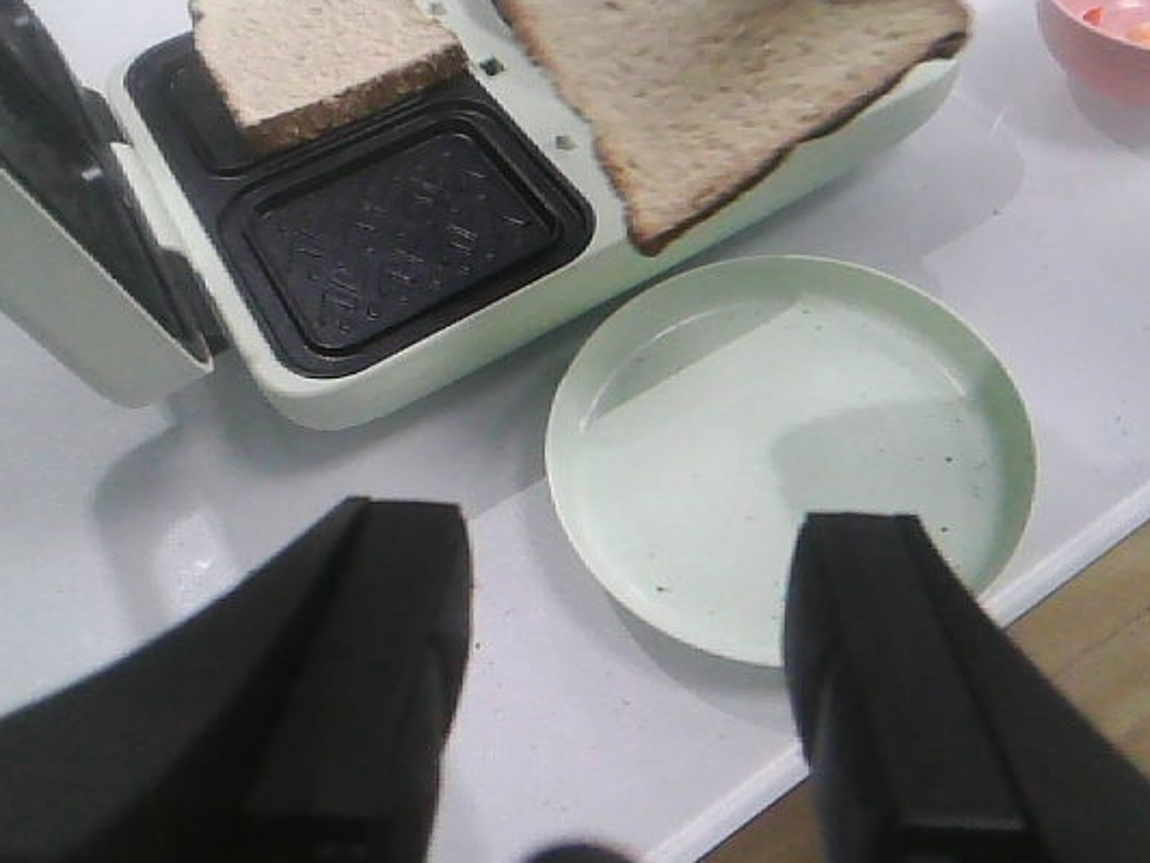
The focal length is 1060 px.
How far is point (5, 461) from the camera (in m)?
0.454
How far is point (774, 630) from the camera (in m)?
0.375
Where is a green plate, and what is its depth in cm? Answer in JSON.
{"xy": [766, 392], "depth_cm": 44.1}
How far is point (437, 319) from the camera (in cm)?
40.9
